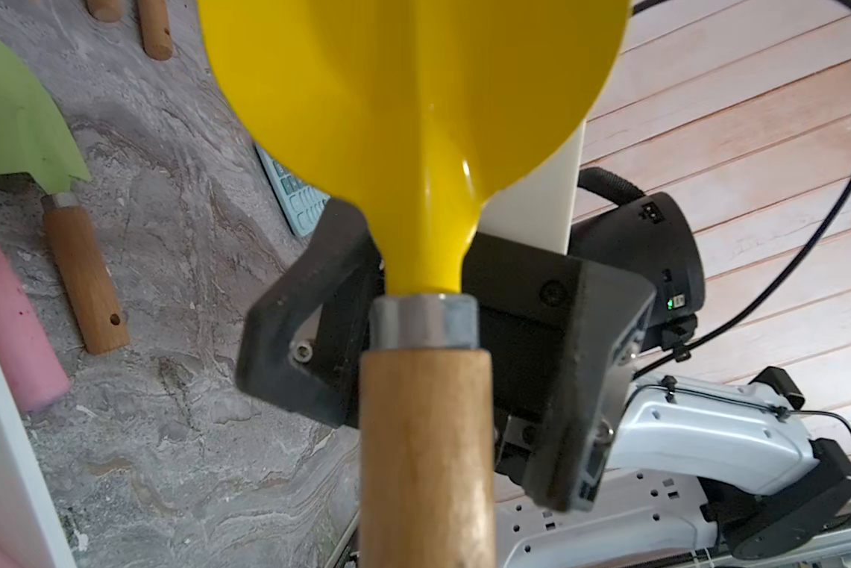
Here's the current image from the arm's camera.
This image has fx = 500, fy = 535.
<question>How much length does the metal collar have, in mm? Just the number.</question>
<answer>17</answer>
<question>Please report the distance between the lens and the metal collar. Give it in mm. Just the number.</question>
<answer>76</answer>
